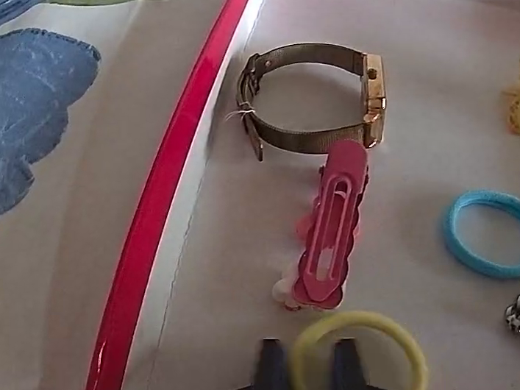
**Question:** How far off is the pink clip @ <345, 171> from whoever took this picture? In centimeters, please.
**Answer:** approximately 14.8 centimeters

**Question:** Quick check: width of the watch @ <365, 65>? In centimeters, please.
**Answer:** approximately 5.5 centimeters

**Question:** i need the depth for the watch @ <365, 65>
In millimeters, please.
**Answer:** approximately 163 millimeters

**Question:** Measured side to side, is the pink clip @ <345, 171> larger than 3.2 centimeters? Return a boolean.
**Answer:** false

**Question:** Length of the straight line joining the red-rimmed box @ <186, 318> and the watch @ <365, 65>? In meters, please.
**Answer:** approximately 0.111 meters

